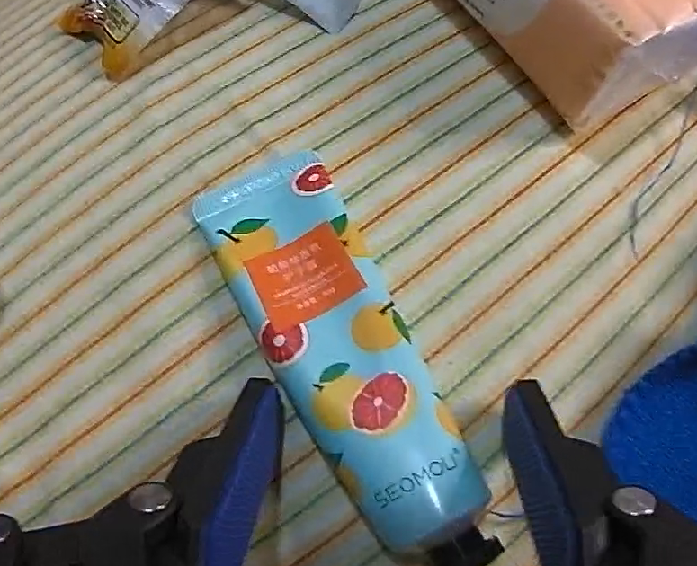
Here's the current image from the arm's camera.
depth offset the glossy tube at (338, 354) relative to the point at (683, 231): -0.024 meters
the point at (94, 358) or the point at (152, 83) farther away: the point at (152, 83)
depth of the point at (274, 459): 0.115 meters
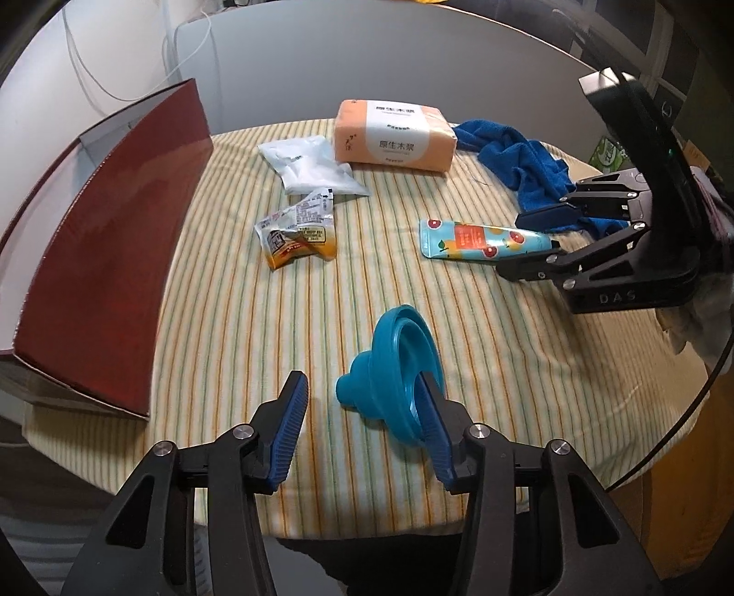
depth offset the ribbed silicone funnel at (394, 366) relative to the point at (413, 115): -0.121 meters
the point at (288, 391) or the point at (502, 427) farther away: the point at (502, 427)
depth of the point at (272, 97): 0.465 meters
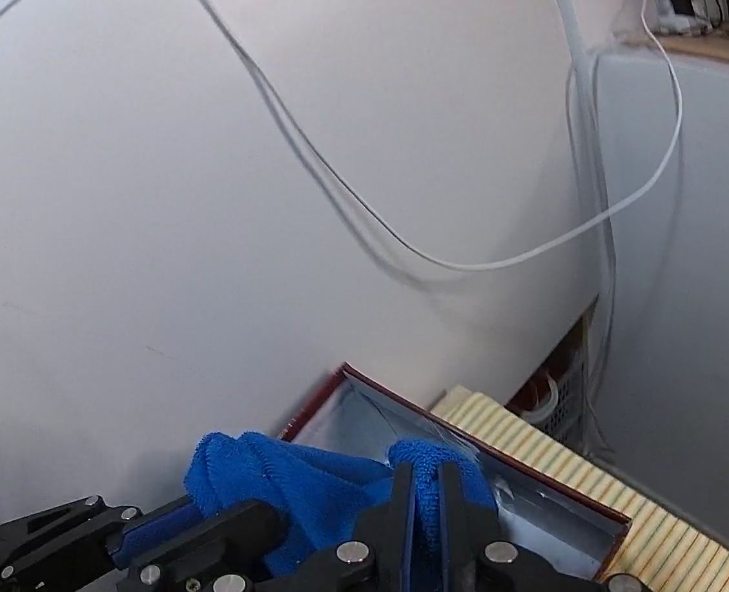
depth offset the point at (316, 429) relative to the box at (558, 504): 0.109 meters
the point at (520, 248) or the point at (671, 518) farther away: the point at (520, 248)
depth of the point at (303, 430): 0.234 meters
